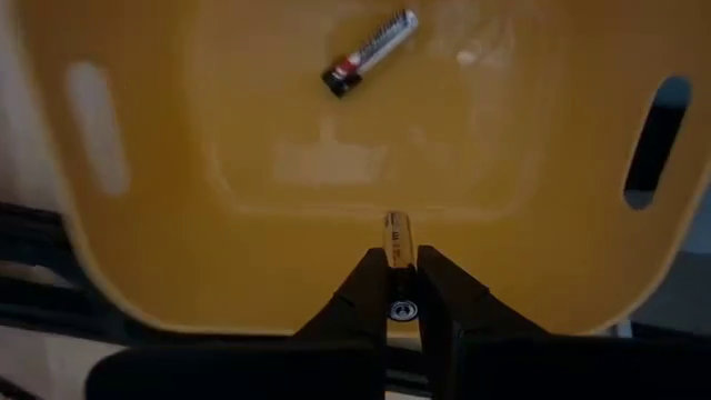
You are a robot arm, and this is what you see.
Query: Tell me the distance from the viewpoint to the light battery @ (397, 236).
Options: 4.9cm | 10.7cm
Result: 10.7cm
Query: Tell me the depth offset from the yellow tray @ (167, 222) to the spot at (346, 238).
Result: 2.9cm
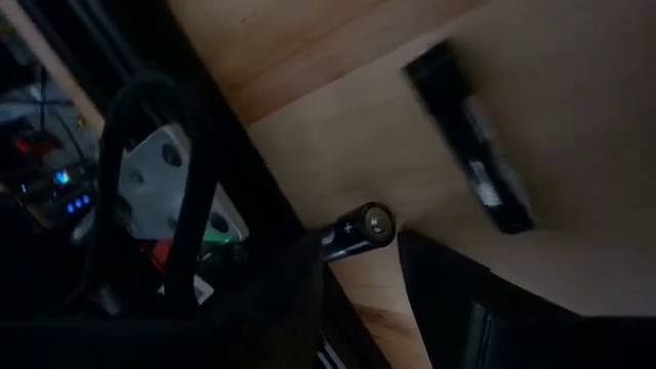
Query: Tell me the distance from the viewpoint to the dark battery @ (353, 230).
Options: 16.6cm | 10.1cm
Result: 10.1cm
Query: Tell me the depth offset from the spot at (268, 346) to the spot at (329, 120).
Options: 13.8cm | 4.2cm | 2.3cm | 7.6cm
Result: 4.2cm
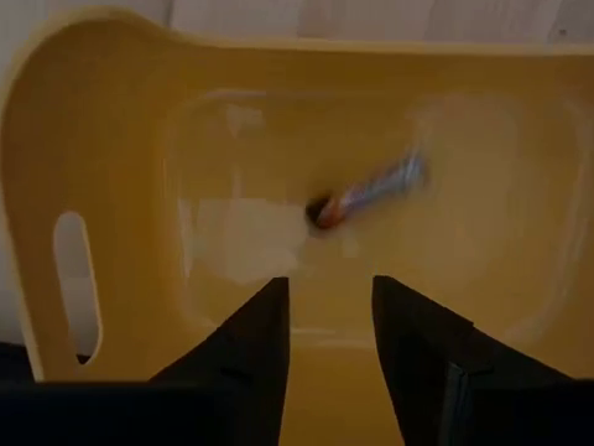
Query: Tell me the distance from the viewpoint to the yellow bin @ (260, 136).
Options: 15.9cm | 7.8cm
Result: 15.9cm
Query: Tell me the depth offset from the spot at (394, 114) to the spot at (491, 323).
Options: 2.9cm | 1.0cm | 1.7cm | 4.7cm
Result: 2.9cm
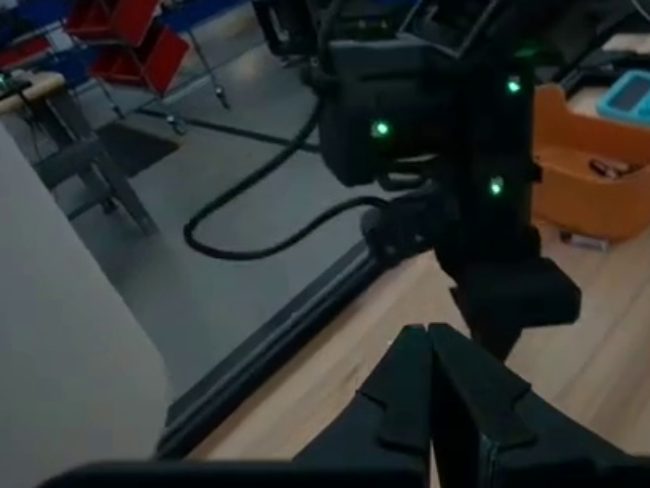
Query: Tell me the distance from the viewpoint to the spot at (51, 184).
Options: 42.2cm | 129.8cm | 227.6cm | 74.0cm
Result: 227.6cm
